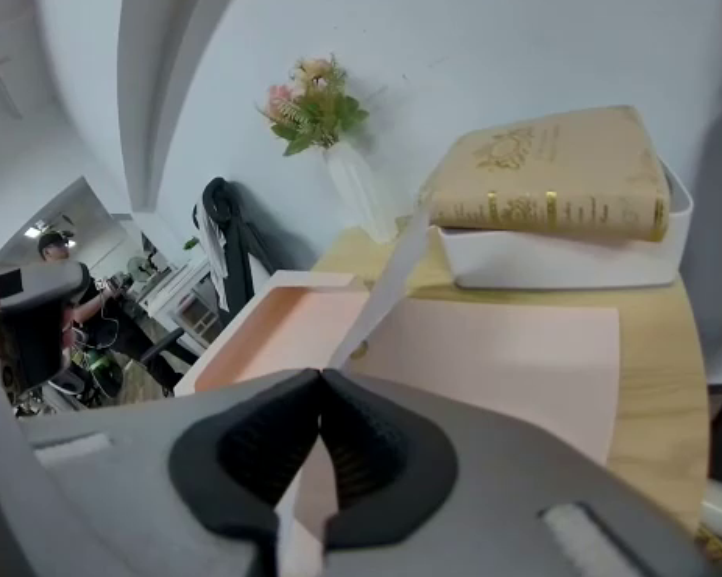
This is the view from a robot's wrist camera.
Operator: I want to know how far the point at (510,215) is from the camera.
Robot: 188mm
Operator: Tell me how far into the scene the point at (502,311) sits, measured from the camera.
Robot: 255mm
Operator: How far away from the viewer does the point at (432,198) sit?
Robot: 239mm
Operator: Depth of the point at (463,311) from the viewer?
Robot: 280mm
Operator: Taking depth into account, what's the distance between the point at (150,197) and the point at (359,231)?
Robot: 2200mm
Operator: Need the farther of the point at (359,231) and the point at (150,197) from the camera.
Robot: the point at (150,197)
